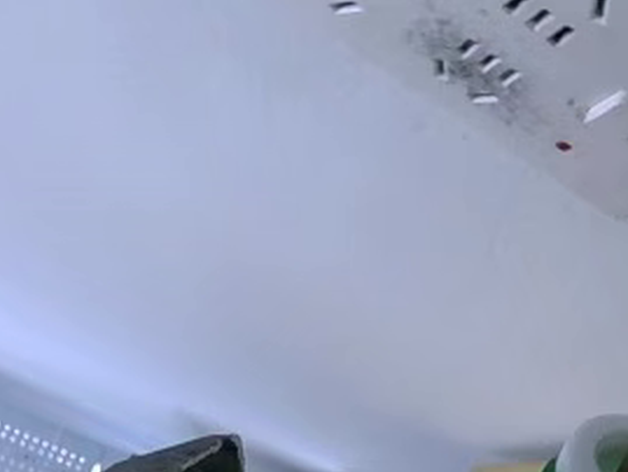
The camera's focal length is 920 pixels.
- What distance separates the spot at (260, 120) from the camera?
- I'd say 14.4 in.
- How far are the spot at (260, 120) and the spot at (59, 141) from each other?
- Close to 5.6 in.
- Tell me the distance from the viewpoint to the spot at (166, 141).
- Maybe 16.5 in.
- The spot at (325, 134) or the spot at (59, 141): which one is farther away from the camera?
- The spot at (59, 141) is farther.
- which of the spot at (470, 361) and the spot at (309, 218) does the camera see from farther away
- The farther one is the spot at (470, 361).
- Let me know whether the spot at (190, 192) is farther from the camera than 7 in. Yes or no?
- yes
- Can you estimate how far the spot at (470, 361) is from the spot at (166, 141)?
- About 8.0 in apart.
